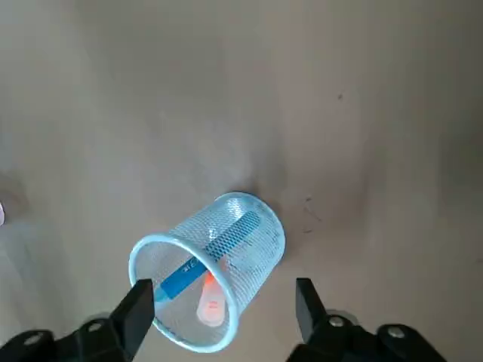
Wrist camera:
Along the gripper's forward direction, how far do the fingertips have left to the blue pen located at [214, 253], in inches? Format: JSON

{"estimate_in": 1.3}

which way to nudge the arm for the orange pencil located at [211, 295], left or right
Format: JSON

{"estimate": "left"}

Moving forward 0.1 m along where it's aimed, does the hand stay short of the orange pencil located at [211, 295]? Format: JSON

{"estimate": false}

